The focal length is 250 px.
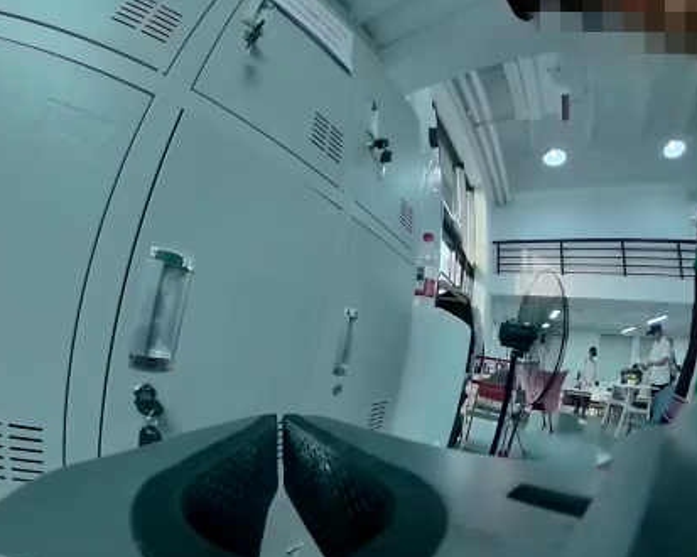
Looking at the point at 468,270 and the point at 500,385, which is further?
the point at 468,270

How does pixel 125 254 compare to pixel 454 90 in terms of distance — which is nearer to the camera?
pixel 125 254

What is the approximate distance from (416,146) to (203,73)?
611 mm

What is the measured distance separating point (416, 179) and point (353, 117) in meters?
0.284

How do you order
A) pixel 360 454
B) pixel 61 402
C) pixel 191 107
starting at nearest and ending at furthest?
pixel 360 454, pixel 61 402, pixel 191 107

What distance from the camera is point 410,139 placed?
2.194 ft

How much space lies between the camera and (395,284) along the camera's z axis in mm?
556

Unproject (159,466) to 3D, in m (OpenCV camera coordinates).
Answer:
(-0.050, 0.055, 0.048)

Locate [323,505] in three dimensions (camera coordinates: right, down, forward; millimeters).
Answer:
(-4, 81, 73)

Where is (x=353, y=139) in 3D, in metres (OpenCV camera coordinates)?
(0.018, -0.249, 0.438)

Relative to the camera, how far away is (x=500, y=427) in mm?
1452

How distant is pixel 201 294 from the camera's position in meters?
0.212

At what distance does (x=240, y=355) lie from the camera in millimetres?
247

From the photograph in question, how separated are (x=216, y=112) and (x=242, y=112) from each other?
3.5 centimetres

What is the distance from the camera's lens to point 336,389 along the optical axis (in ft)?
1.280

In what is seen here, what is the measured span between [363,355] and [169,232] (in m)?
0.372

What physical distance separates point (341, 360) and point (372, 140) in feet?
1.375

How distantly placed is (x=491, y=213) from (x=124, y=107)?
7.047m

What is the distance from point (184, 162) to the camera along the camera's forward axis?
198 mm

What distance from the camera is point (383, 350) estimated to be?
0.521 metres

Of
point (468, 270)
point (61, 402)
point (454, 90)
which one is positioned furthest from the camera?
point (468, 270)

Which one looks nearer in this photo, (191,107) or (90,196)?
(90,196)

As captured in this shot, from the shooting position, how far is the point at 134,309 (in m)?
0.160
